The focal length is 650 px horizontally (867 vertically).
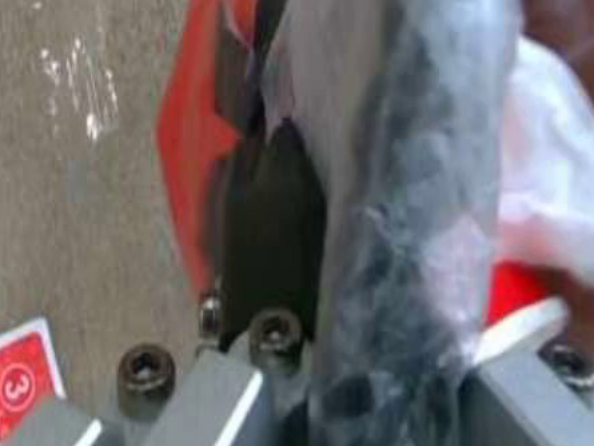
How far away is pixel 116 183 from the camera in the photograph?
0.411 metres

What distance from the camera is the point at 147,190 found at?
0.418 m

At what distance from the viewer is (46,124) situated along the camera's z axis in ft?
1.299

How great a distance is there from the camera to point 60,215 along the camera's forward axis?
396mm

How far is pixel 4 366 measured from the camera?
1.240 feet

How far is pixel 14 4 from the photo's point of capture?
0.392 metres

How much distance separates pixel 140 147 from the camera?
0.419 metres

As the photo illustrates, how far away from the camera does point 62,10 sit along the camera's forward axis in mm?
403
